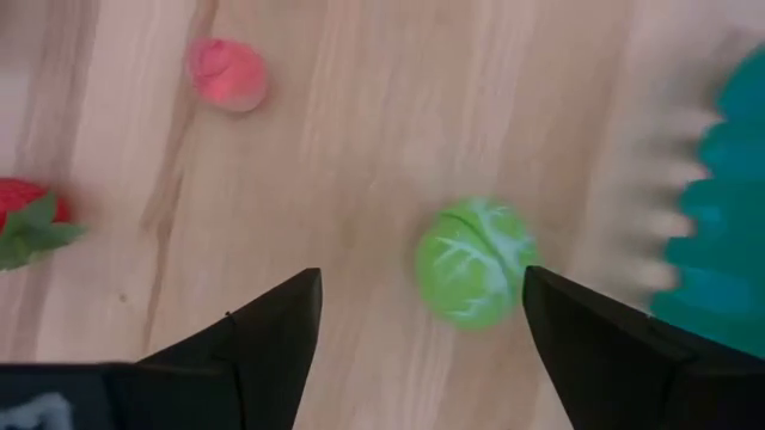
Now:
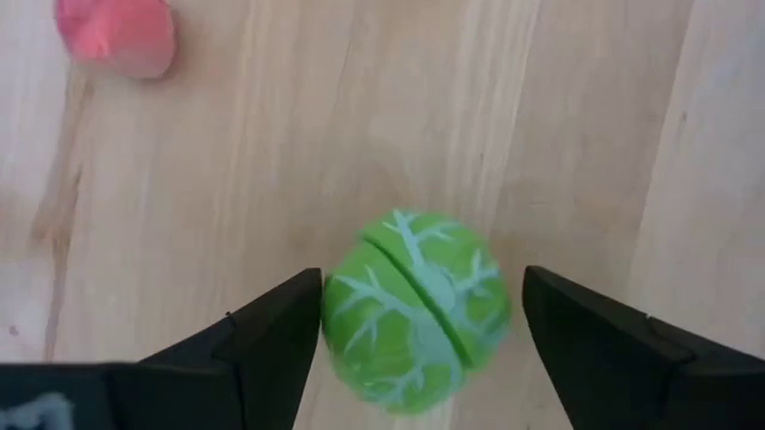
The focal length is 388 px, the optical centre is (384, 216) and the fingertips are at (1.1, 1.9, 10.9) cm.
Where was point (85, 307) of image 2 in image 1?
[181, 281]
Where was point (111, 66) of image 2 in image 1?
[225, 105]
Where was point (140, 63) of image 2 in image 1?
[243, 102]
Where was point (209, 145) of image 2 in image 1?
[284, 160]
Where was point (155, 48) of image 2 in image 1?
[256, 92]
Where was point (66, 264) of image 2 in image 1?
[167, 248]
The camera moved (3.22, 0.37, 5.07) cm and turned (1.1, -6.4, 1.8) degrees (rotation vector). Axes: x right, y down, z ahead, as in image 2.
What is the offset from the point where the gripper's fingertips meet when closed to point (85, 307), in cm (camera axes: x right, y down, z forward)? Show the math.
Match in image 1: (181, 281)
Lens distortion: small
Corrected for the turn = (181, 281) rotated by (-1.1, 6.4, -1.8) degrees = (235, 291)
Parallax in x = 235 − 85 = 150 px
Pixels from centre = 235 − 384 = -149 px
Depth = (focal length × move right − pixels from centre × move ahead) ÷ parallax = (388 × 3.22 − (-149) × 5.07) ÷ 150 = (1249.36 − (-755.43)) ÷ 150 = 2004.79 ÷ 150 = 13.4 cm
Right of the camera ≈ -10.5 cm
Down from the camera ≈ 3.2 cm
Offset = (right, down, depth) − fingertips = (-10.5, 3.2, 13.4) − (1.1, 1.9, 10.9) = (-11.6, 1.3, 2.5) cm
Would closing now pinch that exact spot? no
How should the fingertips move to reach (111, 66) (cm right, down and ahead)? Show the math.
Match in image 1: (225, 105)
Lens distortion: small
Corrected for the turn = (225, 105) rotated by (-1.1, 6.4, -1.8) degrees = (271, 121)
Parallax in x = 271 − 111 = 160 px
Pixels from centre = 271 − 384 = -113 px
Depth = (focal length × move right − pixels from centre × move ahead) ÷ parallax = (388 × 3.22 − (-113) × 5.07) ÷ 160 = (1249.36 − (-572.91)) ÷ 160 = 1822.27 ÷ 160 = 11.4 cm
Right of the camera = (x − centre x) × depth ÷ focal length = (111 − 384) × 11.4 ÷ 388 = -8.0 cm
Down from the camera = (y − centre y) × depth ÷ focal length = (66 − 216) × 11.4 ÷ 388 = -4.4 cm
Offset = (right, down, depth) − fingertips = (-8.0, -4.4, 11.4) − (1.1, 1.9, 10.9) = (-9.1, -6.3, 0.5) cm
Would closing now pinch that exact spot? no
